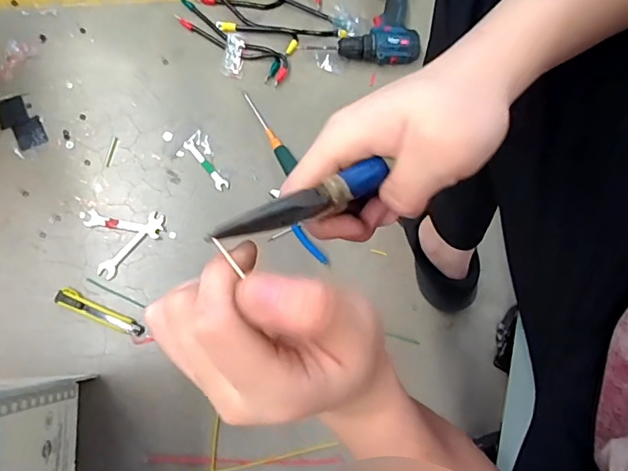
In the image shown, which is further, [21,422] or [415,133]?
[21,422]

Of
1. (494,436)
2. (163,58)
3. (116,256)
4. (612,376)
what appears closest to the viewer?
(612,376)

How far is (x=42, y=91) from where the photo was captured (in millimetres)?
884

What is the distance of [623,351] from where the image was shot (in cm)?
40.4

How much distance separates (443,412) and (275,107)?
631 millimetres

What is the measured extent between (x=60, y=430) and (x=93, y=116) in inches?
22.01

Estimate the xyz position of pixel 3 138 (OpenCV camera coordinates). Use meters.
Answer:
(-0.578, -0.181, 0.858)

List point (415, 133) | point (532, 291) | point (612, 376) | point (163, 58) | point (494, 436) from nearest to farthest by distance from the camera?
point (415, 133)
point (612, 376)
point (532, 291)
point (494, 436)
point (163, 58)

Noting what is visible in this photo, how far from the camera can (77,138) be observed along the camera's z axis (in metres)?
0.87

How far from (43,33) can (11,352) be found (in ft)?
1.99

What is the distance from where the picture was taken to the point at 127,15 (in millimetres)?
924

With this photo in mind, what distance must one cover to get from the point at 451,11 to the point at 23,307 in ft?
2.62

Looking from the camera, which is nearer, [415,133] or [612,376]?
[415,133]

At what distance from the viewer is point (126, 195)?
2.767ft

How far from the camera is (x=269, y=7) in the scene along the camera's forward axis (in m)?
0.92

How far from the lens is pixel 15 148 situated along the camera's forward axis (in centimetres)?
85.4

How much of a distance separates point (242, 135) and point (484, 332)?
1.835ft

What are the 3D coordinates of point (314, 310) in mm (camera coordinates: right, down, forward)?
(0, 29, 176)

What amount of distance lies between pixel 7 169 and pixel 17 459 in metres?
0.53

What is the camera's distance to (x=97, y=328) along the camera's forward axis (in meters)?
0.79

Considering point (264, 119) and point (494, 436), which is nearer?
point (494, 436)

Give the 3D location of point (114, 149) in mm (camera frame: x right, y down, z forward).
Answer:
(-374, -161, 864)

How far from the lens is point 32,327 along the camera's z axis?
0.78m
